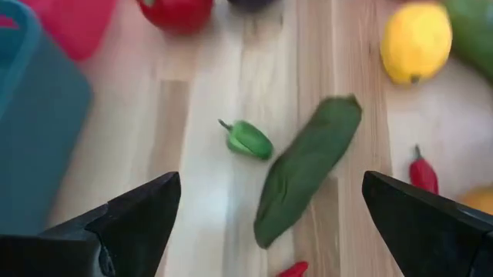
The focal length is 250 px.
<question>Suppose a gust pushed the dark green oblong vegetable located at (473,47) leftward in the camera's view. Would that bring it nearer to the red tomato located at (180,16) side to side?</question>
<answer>Yes</answer>
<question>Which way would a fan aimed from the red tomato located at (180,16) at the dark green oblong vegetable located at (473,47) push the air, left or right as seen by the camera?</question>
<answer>Right</answer>
